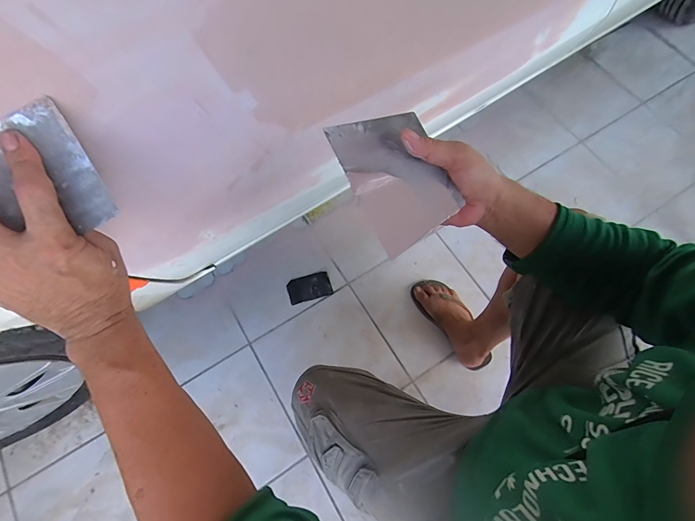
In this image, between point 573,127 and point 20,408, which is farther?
point 573,127

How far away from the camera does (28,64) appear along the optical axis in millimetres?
240

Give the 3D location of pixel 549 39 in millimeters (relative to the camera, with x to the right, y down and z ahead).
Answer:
(364, -399, 615)

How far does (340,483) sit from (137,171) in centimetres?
54.5

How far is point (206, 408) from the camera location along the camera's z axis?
817 mm

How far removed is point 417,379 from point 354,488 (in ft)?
1.182

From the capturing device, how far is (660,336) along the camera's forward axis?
1.196 ft

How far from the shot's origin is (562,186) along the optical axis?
3.275ft

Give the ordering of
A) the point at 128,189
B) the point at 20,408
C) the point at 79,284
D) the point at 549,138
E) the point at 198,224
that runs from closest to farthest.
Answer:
the point at 79,284, the point at 128,189, the point at 198,224, the point at 20,408, the point at 549,138

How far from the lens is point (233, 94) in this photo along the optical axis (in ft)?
1.121

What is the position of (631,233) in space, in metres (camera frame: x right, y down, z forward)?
(0.317, -0.031, 0.380)

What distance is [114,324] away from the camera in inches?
11.90

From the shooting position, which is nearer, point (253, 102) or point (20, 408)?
point (253, 102)

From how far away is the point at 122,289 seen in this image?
12.40 inches

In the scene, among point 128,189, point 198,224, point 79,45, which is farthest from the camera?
point 198,224

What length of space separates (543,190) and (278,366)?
35.64 inches

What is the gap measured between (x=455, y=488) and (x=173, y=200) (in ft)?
1.789

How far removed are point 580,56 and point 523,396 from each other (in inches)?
44.24

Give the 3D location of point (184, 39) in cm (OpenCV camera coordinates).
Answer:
(-13.3, -18.0, 27.7)

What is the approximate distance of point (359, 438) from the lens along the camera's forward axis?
55.0 cm

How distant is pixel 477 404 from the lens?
0.824 meters

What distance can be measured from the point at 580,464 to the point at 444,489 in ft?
1.026
